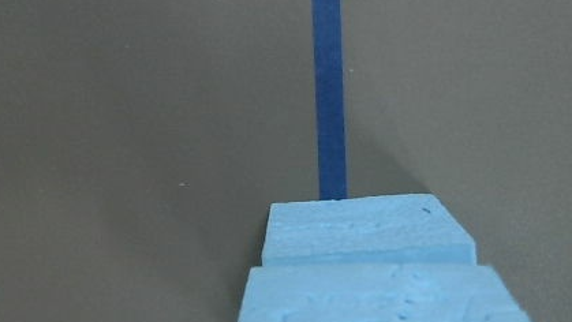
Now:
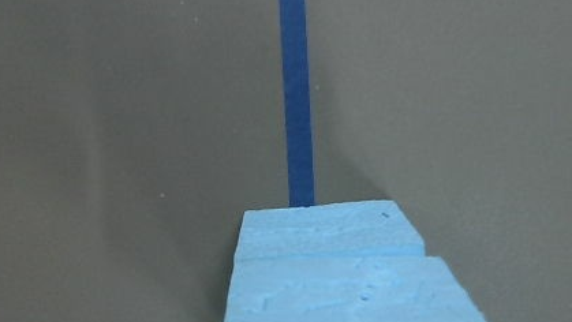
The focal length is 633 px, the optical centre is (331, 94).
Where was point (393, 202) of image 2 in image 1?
[434, 196]
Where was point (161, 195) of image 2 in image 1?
[182, 186]
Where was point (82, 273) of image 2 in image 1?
[97, 268]
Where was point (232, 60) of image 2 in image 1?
[260, 41]
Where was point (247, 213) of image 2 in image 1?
[275, 206]
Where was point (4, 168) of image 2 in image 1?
[15, 154]
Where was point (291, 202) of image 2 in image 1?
[321, 194]
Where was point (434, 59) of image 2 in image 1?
[479, 41]
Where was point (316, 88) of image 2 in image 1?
[349, 71]
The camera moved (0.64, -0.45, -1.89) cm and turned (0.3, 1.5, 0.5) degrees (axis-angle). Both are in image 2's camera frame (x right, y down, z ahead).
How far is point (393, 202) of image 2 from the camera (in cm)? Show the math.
Same point in image 1: (434, 196)
Lens distortion: small
Without the rotation = (434, 196) rotated by (-0.3, -1.5, -0.5) degrees = (418, 198)
Disparity in x = 418 - 393 = 25 px
Pixels from centre = 418 - 331 = 87 px
Depth = (focal length * move right - pixels from centre * move ahead) / disparity = (633 * 0.64 - 87 * (-1.89)) / 25 = (405.12 - (-164.43)) / 25 = 569.55 / 25 = 22.8 cm
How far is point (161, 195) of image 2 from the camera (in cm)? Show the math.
Same point in image 1: (182, 186)
Lens distortion: small
Without the rotation = (182, 186) rotated by (-0.3, -1.5, -0.5) degrees = (165, 191)
Disparity in x = 165 - 161 = 4 px, too small to triangulate
Depth ~ 23.8 cm
